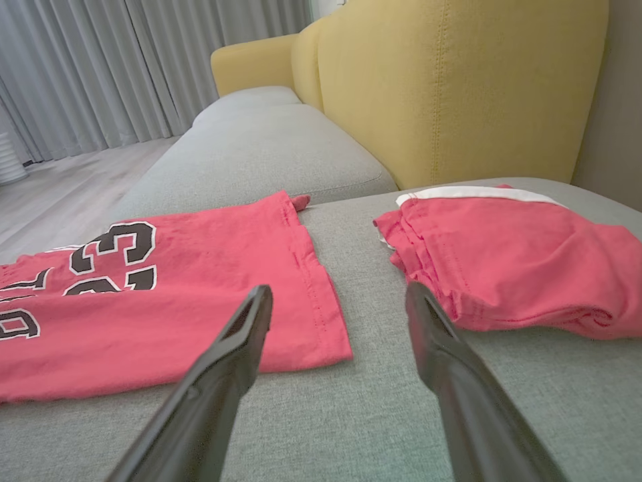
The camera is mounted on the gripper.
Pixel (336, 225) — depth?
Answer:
Its depth is about 13.6 inches.
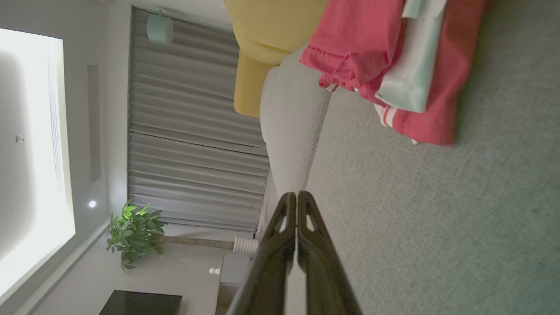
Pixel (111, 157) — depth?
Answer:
Its depth is about 145.0 inches.
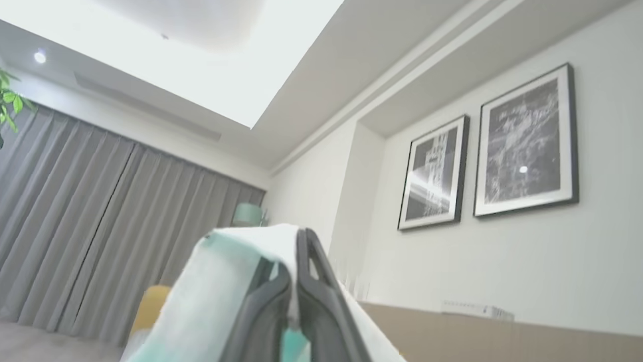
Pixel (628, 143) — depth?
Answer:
Its depth is about 44.7 inches.
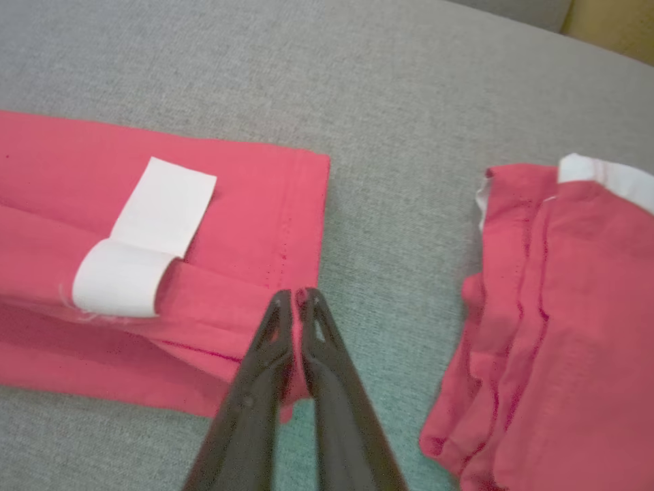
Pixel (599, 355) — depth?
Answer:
Its depth is about 4.8 inches.
